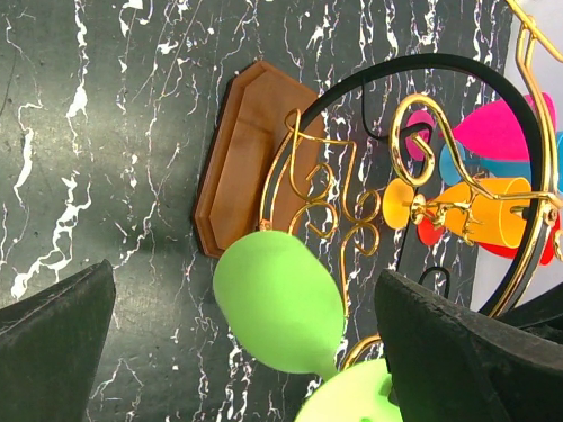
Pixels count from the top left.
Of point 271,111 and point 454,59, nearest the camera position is point 454,59.
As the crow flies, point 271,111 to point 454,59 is 20 centimetres.
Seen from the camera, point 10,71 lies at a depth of 33 centimetres.
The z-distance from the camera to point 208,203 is 44 centimetres.
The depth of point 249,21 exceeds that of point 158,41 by 6 centimetres.
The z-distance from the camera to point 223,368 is 49 centimetres.
